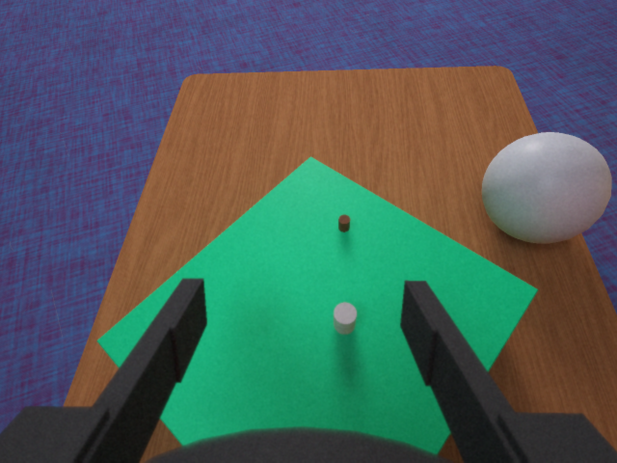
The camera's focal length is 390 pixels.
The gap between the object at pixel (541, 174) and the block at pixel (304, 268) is 45 mm.
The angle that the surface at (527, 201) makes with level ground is 63 degrees.
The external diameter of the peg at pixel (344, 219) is 6 mm.
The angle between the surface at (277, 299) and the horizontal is 0 degrees.
